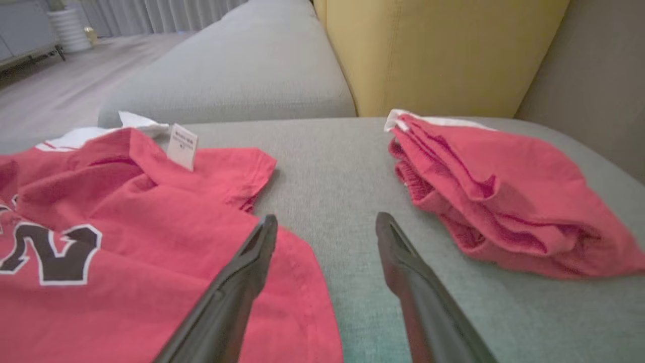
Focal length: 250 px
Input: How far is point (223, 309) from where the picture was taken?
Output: Roughly 66 mm.
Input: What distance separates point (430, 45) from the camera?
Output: Roughly 391 mm.
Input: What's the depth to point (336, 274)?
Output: Roughly 164 mm.
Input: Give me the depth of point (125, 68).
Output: Roughly 1879 mm.
